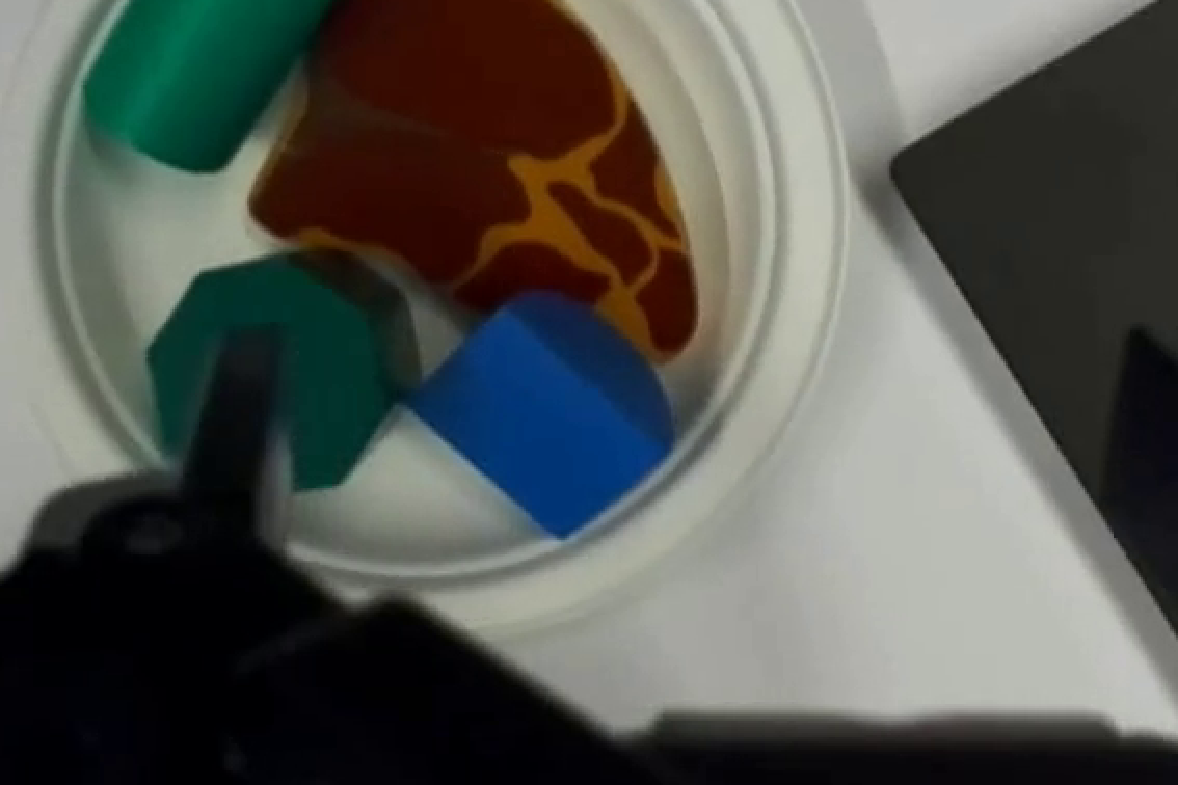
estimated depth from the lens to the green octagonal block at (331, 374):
24.0cm
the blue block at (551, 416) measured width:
3.7cm
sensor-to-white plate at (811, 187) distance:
25.9cm
